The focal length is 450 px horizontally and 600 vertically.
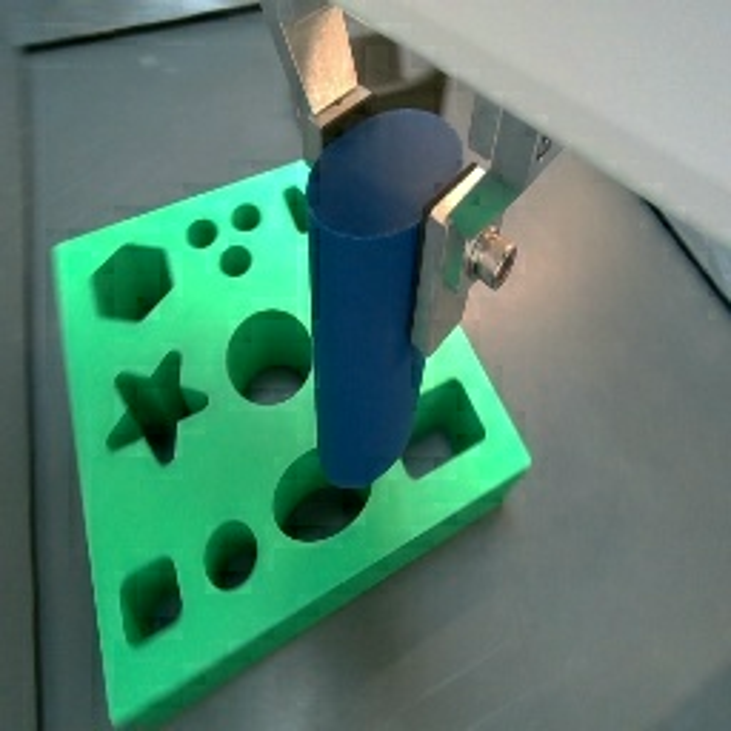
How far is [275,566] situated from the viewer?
0.222 meters

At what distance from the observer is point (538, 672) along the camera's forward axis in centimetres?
25.4

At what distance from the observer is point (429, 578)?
0.272m

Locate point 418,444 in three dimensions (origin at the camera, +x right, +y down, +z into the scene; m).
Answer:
(0.042, 0.038, 0.303)

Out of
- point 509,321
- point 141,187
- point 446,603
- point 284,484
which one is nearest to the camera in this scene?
point 284,484

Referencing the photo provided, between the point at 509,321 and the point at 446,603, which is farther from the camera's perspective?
the point at 509,321

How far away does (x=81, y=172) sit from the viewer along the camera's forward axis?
0.395m

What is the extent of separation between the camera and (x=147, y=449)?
24.2cm

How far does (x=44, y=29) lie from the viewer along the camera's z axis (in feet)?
1.559

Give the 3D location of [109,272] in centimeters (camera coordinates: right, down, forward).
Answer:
(-16.6, -4.9, 29.9)

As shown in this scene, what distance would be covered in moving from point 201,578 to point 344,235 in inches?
6.44

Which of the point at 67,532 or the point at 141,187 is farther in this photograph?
the point at 141,187

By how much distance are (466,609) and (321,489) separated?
10.3cm

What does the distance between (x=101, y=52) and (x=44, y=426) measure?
1.105 ft

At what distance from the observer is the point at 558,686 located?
0.827 ft

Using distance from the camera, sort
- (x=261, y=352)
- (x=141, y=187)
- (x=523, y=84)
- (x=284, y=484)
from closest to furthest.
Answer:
(x=523, y=84) < (x=284, y=484) < (x=261, y=352) < (x=141, y=187)

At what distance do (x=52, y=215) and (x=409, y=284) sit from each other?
14.81 inches

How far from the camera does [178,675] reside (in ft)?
0.656

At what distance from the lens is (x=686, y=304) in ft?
1.237

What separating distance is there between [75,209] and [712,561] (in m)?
0.517

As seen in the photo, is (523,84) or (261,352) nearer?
(523,84)

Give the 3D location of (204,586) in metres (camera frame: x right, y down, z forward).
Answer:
(-0.074, 0.079, 0.216)

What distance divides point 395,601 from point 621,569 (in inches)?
5.75
